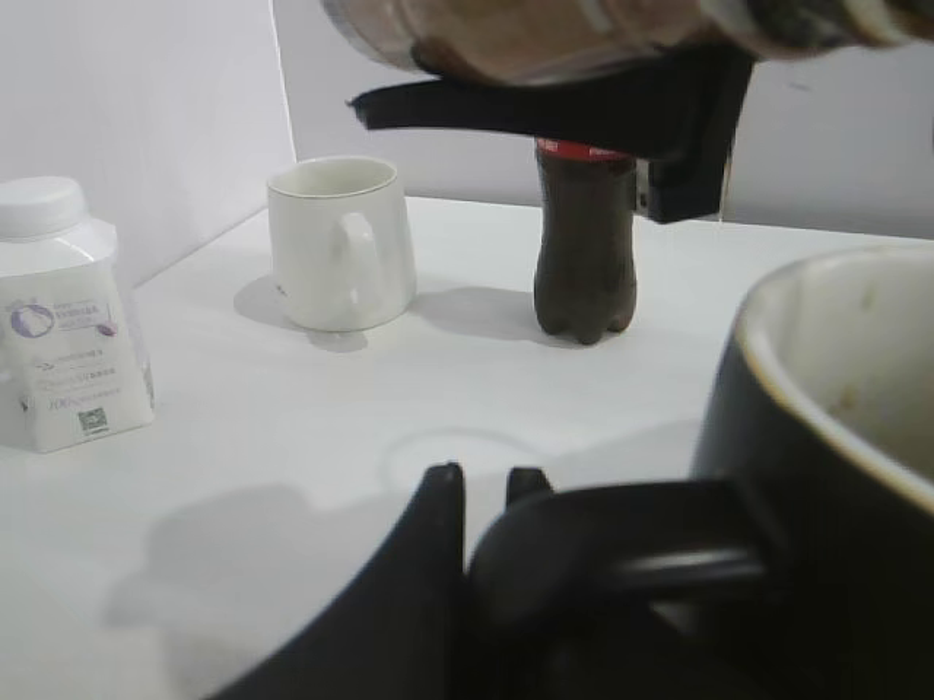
Query: Looking at the picture, what's the actual width of the dark cola bottle?
(1) 52 mm (2) 25 mm
Result: (1) 52 mm
Query: What's the white mug's width?
(1) 48 mm (2) 85 mm (3) 151 mm (4) 27 mm
Result: (2) 85 mm
Query: Which has the larger distance to the camera, the white mug or the white jar?
(1) the white mug (2) the white jar
Result: (1) the white mug
